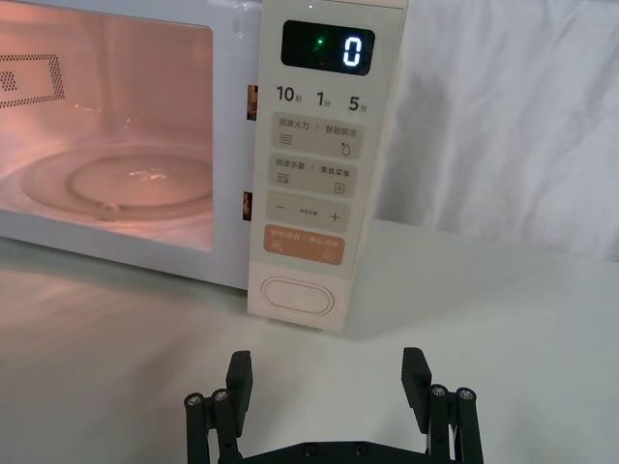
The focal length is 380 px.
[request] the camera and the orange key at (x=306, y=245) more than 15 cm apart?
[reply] Yes
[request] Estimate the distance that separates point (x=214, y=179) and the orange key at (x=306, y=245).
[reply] Approximately 8.1 cm
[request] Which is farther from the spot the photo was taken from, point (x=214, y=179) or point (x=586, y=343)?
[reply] Point (x=586, y=343)
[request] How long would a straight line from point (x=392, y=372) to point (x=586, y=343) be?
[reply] Approximately 20.4 cm
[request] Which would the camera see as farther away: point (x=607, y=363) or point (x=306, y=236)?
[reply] Point (x=607, y=363)
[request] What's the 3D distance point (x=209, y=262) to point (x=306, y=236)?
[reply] Approximately 10.2 cm
